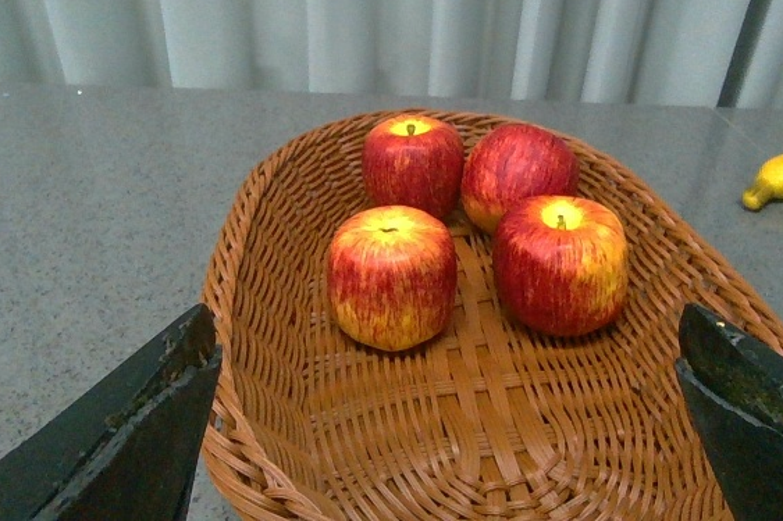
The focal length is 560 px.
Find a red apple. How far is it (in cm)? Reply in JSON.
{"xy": [413, 153], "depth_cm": 33.8}
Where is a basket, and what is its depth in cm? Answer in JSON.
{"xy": [497, 420], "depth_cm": 24.8}
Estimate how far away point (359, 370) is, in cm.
27.1
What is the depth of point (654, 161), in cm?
51.3
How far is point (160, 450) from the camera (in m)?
0.08
